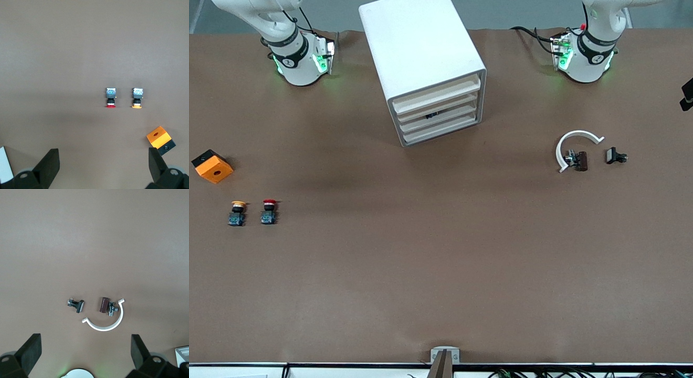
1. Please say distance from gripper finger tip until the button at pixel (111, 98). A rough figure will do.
426 mm.
